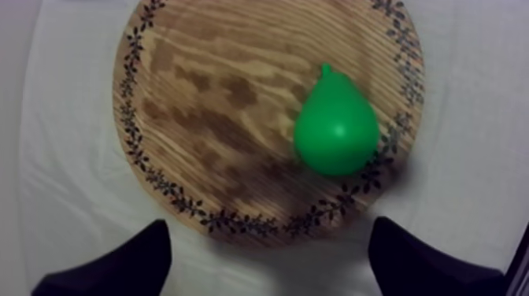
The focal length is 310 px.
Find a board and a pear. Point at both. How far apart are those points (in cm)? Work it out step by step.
Board: at (213, 118), depth: about 30.7 cm
Pear: at (336, 130), depth: about 22.6 cm
Gap across the image: about 10.7 cm
Depth gap = 30.7 - 22.6 = 8.1 cm
Total distance = sqrt(gap across the image^2 + depth gap^2) = sqrt(10.7^2 + 8.1^2) = 13.4 cm
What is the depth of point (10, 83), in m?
0.385
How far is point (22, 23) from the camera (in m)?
0.363
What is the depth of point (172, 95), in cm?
31.7
